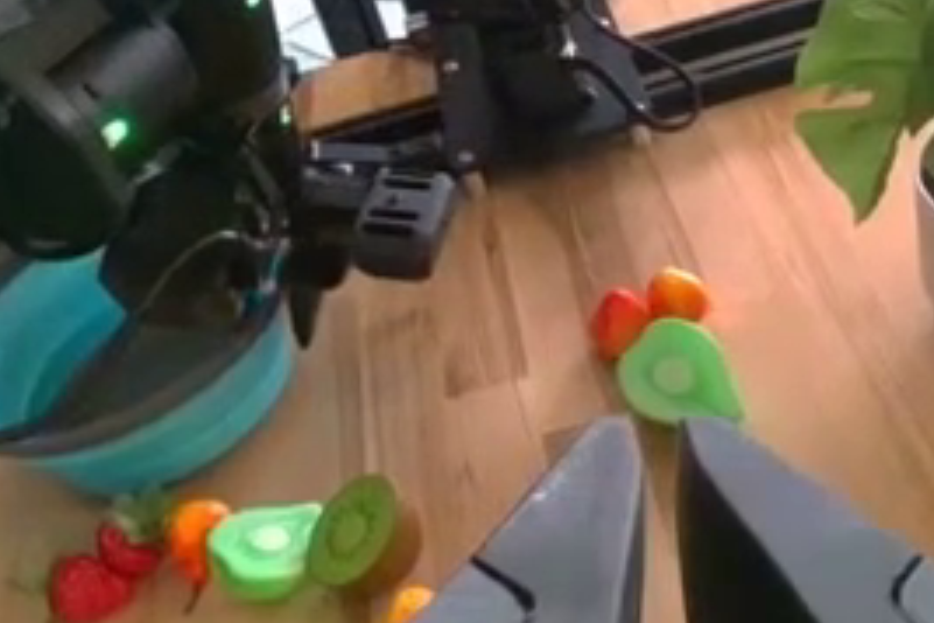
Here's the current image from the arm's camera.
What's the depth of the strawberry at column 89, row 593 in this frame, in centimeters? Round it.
51 cm.
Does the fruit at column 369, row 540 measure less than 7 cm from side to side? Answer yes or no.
Yes.
